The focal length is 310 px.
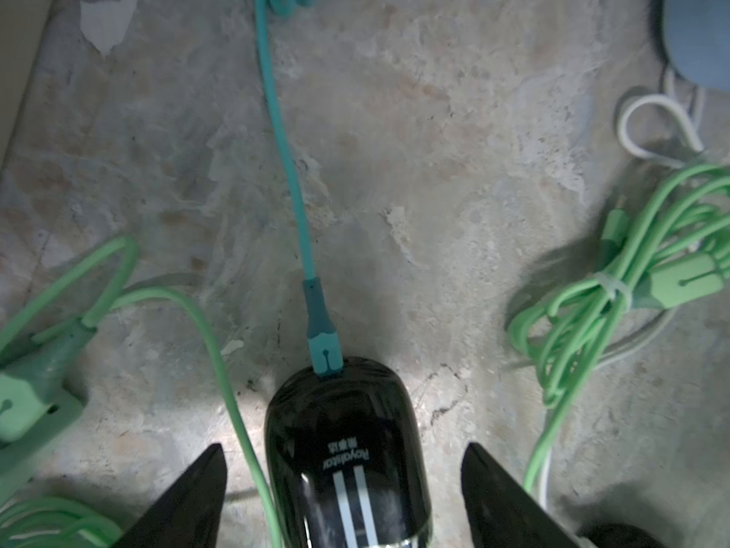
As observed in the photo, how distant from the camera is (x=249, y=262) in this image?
0.379 ft

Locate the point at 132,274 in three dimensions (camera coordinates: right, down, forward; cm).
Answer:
(-8.6, 0.0, 10.7)

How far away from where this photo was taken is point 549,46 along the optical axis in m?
0.131

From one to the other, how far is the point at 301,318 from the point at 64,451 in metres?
0.102

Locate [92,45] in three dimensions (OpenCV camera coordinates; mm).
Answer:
(-91, -72, 98)

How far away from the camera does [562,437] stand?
153 mm

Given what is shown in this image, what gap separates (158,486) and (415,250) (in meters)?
0.137

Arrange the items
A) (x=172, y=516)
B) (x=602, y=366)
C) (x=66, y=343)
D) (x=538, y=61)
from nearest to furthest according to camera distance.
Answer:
(x=172, y=516) → (x=66, y=343) → (x=538, y=61) → (x=602, y=366)

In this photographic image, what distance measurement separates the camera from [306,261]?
12.0cm

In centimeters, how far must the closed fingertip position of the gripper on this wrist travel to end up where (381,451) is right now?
1.6

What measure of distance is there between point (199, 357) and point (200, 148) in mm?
73

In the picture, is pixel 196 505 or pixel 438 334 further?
pixel 438 334

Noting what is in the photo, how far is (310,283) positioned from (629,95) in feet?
0.509

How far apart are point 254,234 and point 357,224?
0.040 metres

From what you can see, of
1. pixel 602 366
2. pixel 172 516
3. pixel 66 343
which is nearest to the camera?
pixel 172 516

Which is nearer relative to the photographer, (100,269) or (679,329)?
(100,269)

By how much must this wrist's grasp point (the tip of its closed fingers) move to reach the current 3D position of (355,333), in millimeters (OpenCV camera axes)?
(2, -29, 33)

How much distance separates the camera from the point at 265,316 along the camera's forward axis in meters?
0.119

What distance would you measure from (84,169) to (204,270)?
0.051 metres

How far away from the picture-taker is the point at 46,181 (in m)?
0.099

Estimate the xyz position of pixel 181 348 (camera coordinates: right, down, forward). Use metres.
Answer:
(-0.071, 0.027, 0.113)

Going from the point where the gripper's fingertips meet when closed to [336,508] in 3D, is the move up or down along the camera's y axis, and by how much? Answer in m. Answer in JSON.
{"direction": "down", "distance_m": 0.021}

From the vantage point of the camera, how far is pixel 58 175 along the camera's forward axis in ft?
0.326

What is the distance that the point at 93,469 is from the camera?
11.0cm

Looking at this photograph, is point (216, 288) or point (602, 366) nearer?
point (216, 288)

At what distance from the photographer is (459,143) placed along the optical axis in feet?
0.418

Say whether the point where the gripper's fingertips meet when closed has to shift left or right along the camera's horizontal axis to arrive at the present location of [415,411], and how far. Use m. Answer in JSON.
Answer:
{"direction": "right", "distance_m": 0.029}
